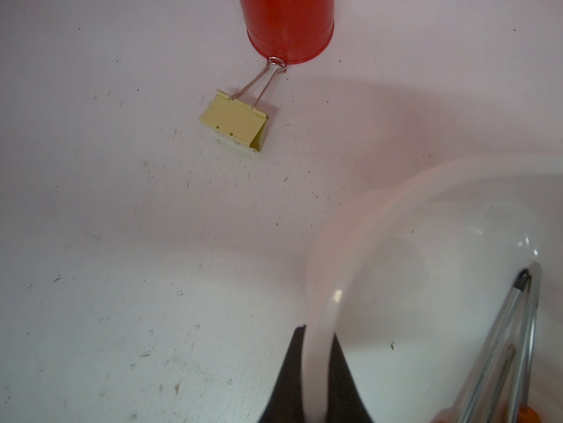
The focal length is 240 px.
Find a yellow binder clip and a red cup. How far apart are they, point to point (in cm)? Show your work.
Yellow binder clip: pixel (236, 121), depth ≈ 20.0 cm
Red cup: pixel (290, 27), depth ≈ 21.0 cm
Difference in the image plane ≈ 9.3 cm
Depth difference = 21.0 - 20.0 = 1.0 cm
Total distance = sqrt(difference in the image plane^2 + depth difference^2) = sqrt(9.3^2 + 1.0^2) = 9.4 cm
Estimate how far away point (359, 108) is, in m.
0.23
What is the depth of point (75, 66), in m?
0.24
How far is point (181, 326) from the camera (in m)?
0.19
